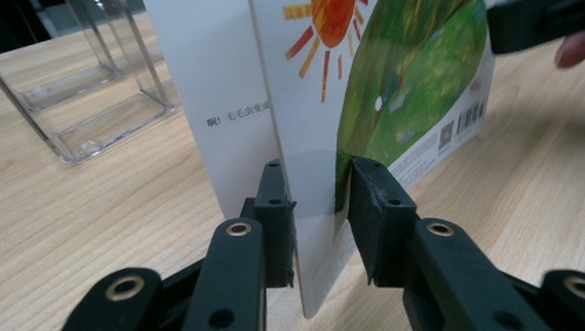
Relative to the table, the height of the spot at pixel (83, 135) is 0.0 cm.
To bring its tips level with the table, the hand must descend 5.3 cm.
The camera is 14.0 cm above the table.
